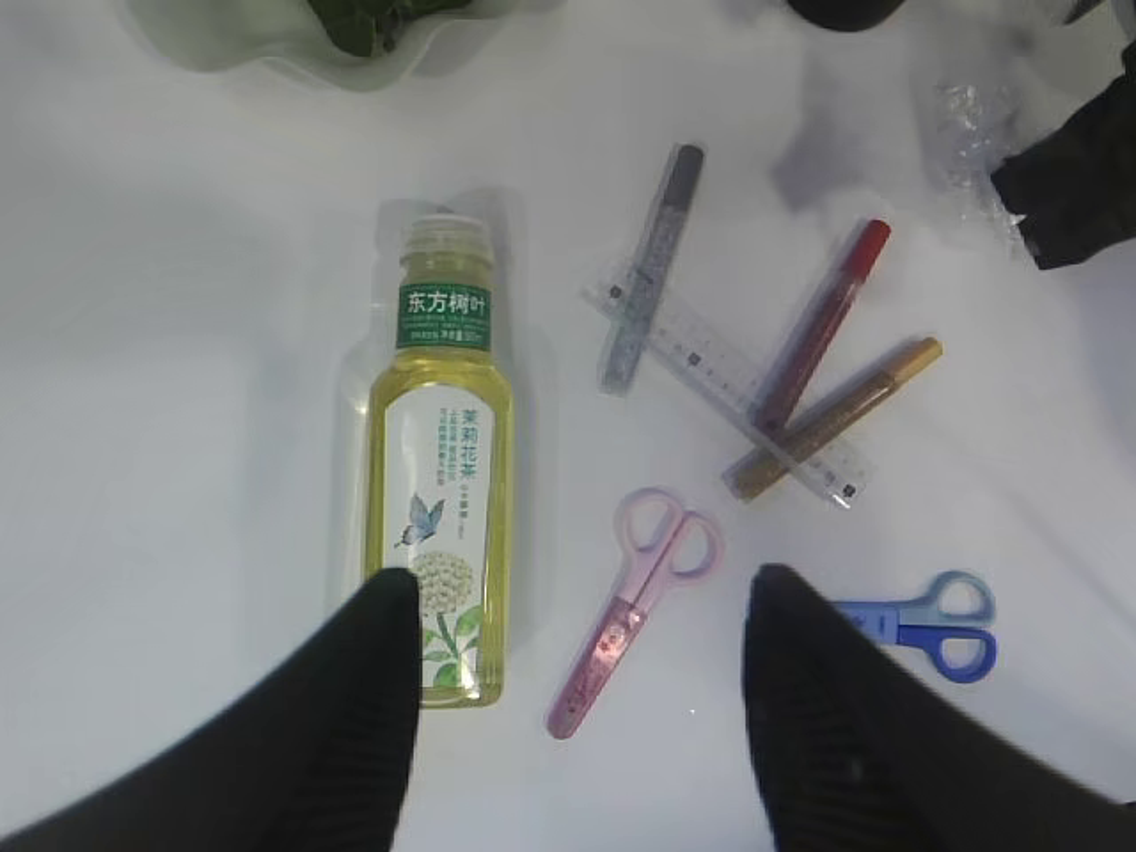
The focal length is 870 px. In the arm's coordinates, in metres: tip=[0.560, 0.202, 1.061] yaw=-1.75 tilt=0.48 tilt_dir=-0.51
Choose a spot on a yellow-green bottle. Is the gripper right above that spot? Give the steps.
Yellow-green bottle: at (439, 487)
Where the gripper would land: (477, 533)
Gap right in the image ≈ -0.016 m
Gap up in the image ≈ 0.019 m
Image right, in the arm's axes = (cos(yaw), sin(yaw)) = (cos(-1.75), sin(-1.75)) = (-0.178, -0.984)
Image up, in the arm's axes = (-sin(yaw), cos(yaw)) = (0.984, -0.178)
Move = gap right × image right + gap up × image up = -0.016 × (-0.178, -0.984) + 0.019 × (0.984, -0.178) = (0.022, 0.012) m
Goal = tip + move = (0.560, 0.202) + (0.022, 0.012) = (0.582, 0.214) m
Distance to move = √(0.022² + 0.012²) = 0.025 m
Lined up (within 0.02 m)? 0.025 ≥ 0.02, so no
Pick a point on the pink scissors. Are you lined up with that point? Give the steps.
Pink scissors: at (652, 572)
Where the gripper would land: (477, 533)
Gap right in the image ≈ 0.087 m
Gap up in the image ≈ -0.023 m
Image right, in the arm's axes = (cos(yaw), sin(yaw)) = (cos(-1.75), sin(-1.75)) = (-0.178, -0.984)
Image up, in the arm's axes = (-sin(yaw), cos(yaw)) = (0.984, -0.178)
Move = gap right × image right + gap up × image up = 0.087 × (-0.178, -0.984) + (-0.023) × (0.984, -0.178) = (-0.038, -0.082) m
Goal = tip + move = (0.560, 0.202) + (-0.038, -0.082) = (0.522, 0.120) m
Distance to move = √((-0.038)² + (-0.082)²) = 0.090 m
Lined up (within 0.02 m)? 0.090 ≥ 0.02, so no
